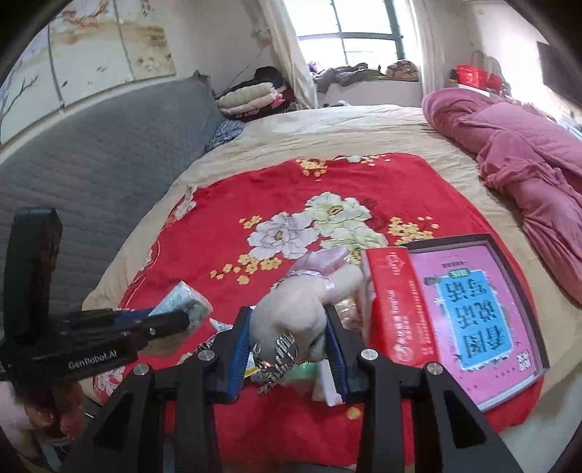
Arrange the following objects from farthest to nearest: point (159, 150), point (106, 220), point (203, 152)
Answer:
1. point (203, 152)
2. point (159, 150)
3. point (106, 220)

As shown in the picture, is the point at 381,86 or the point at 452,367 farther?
the point at 381,86

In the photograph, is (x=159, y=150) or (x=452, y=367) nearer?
(x=452, y=367)

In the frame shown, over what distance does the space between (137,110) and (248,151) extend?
64.3 centimetres

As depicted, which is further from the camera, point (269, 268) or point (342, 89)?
point (342, 89)

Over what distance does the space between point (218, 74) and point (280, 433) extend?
283.0 cm

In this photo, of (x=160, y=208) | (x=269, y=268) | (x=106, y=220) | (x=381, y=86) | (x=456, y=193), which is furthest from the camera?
(x=381, y=86)

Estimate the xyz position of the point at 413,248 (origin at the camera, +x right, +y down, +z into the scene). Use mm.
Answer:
(227, -11, 363)

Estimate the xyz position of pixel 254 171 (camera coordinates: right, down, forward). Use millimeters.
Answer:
(-114, -279, 706)

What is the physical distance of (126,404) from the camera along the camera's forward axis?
5.0cm

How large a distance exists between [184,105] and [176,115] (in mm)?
155

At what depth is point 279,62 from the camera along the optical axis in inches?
74.72

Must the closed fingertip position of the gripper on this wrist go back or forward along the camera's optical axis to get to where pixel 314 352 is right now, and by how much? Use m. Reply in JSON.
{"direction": "back", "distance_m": 0.021}

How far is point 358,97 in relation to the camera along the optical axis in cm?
219.0

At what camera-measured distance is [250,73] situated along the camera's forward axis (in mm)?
1956

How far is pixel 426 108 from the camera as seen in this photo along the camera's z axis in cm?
77.0

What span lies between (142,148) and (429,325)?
3.809ft

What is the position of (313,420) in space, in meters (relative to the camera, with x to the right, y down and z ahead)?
(0.031, 0.204, 0.220)

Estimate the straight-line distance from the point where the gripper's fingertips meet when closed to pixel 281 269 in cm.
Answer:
28.9

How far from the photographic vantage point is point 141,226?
2.354 feet

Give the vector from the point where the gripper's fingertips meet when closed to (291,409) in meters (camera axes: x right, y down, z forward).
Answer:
(0.003, 0.162, 0.108)

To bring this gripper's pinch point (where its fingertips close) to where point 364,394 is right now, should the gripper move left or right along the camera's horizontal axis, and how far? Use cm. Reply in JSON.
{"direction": "right", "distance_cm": 2.6}

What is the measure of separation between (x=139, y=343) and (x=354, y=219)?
463 mm

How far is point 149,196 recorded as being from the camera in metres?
0.82

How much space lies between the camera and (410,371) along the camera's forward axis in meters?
0.07

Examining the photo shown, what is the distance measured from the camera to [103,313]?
14.2 centimetres

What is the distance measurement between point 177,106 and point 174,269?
118.4cm
